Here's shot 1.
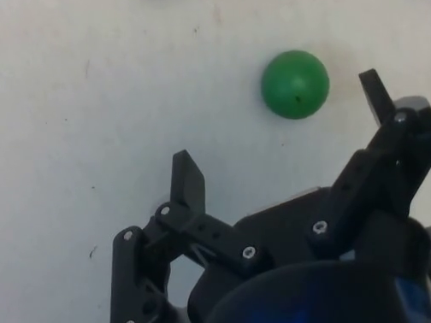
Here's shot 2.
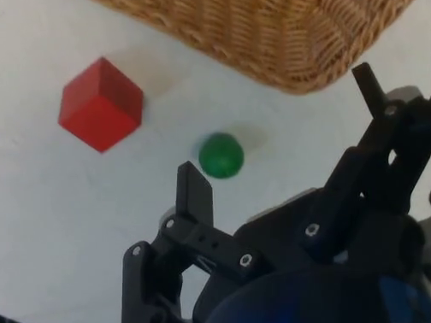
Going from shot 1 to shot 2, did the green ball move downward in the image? yes
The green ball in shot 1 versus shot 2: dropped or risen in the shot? risen
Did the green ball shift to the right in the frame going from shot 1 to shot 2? no
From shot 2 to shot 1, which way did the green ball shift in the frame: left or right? right
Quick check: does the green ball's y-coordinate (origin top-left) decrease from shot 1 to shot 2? no
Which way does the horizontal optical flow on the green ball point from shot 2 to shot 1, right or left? right
